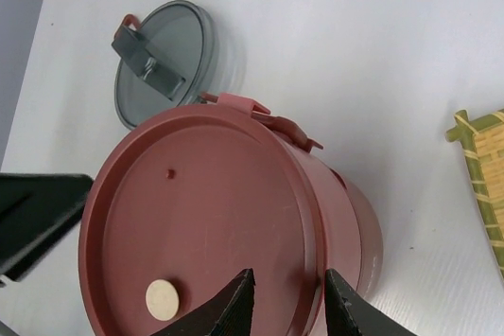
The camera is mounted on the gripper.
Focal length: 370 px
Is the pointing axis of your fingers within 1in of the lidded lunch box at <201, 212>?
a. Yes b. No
b.
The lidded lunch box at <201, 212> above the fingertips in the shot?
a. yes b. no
a.
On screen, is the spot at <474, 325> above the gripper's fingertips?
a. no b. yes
a.
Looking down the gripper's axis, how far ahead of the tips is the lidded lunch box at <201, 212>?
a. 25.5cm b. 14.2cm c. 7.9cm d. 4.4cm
d.
